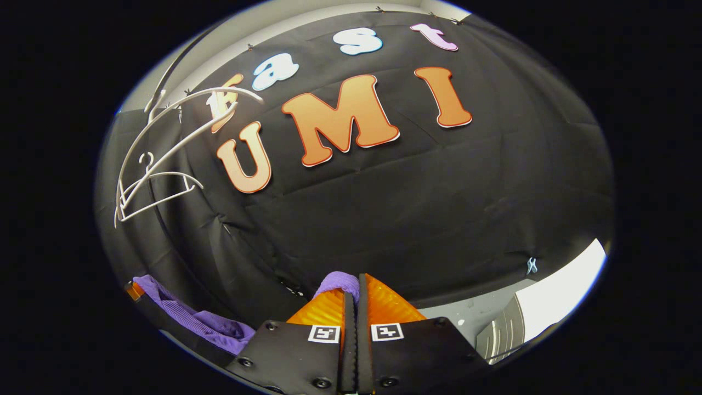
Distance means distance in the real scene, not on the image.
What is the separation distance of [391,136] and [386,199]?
10.81 inches

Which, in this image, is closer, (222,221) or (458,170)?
(458,170)

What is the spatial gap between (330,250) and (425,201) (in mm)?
493

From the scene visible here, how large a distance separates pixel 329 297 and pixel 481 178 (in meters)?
0.774

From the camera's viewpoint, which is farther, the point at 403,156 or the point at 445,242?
the point at 445,242

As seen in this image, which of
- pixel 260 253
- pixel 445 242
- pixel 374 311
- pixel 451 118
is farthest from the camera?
pixel 260 253

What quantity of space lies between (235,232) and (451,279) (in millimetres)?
1309

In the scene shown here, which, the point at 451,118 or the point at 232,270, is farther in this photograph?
the point at 232,270

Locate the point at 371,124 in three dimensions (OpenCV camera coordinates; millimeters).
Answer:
(69, -316, 568)

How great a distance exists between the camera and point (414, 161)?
1.992 feet

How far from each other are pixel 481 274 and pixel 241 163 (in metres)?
1.507

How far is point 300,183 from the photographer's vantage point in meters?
0.676

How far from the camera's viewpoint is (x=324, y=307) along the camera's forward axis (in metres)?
0.090

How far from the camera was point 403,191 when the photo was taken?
65.3 cm

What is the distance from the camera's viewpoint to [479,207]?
63.9 centimetres

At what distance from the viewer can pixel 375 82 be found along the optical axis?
0.504 metres

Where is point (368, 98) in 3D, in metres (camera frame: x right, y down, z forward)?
(0.062, -0.429, 0.534)

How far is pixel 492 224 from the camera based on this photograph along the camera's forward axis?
2.162ft

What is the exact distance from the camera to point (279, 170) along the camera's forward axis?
2.170 ft

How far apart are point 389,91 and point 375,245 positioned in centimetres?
72.5

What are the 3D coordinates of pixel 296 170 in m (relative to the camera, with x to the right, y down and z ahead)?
(-0.218, -0.142, 0.655)

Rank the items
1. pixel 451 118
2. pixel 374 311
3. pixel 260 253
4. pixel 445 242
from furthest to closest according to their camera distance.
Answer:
pixel 260 253 > pixel 445 242 > pixel 451 118 > pixel 374 311

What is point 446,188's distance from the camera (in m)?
0.631
